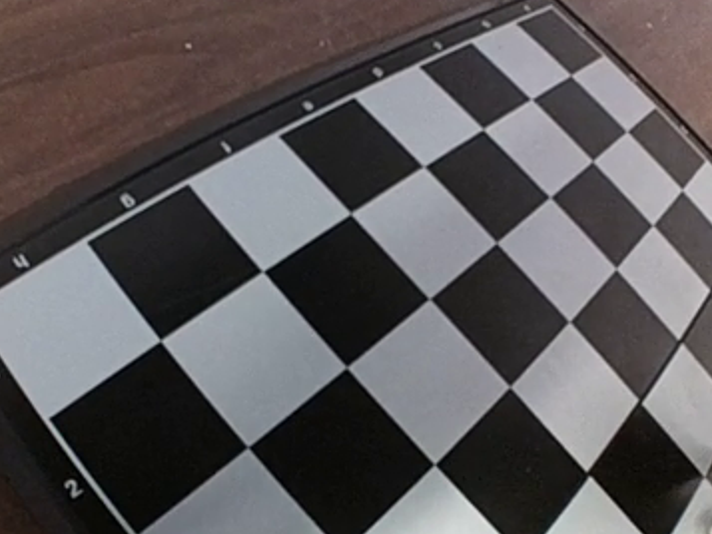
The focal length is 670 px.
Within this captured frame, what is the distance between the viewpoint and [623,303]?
0.199 metres

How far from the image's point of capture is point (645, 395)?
0.607 ft

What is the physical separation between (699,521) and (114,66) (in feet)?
0.755

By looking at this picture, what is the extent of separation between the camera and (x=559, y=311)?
0.623ft

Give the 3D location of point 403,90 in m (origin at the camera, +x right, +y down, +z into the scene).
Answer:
(0.016, -0.058, 0.215)

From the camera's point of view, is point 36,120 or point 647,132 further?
point 647,132

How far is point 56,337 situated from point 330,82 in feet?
0.376

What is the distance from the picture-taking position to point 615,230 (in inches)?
8.44

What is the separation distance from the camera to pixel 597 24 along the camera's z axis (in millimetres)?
311

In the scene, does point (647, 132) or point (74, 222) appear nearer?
point (74, 222)

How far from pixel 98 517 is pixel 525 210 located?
15.0 centimetres

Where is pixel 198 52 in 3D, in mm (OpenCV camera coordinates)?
(-54, -73, 218)

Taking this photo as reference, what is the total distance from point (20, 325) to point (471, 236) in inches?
4.88

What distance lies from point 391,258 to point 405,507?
6.6 cm

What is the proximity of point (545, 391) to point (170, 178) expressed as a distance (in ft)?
0.378

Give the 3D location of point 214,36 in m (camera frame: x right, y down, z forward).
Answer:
(-0.050, -0.081, 0.224)

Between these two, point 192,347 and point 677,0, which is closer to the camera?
point 192,347

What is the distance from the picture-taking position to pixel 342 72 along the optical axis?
20.8 cm

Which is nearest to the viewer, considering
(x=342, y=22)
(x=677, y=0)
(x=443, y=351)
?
(x=443, y=351)

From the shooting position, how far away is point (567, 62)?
0.255 m

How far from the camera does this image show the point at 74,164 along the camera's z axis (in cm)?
18.3

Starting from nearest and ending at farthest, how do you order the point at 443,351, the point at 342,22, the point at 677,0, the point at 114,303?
the point at 114,303
the point at 443,351
the point at 342,22
the point at 677,0

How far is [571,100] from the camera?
243 mm
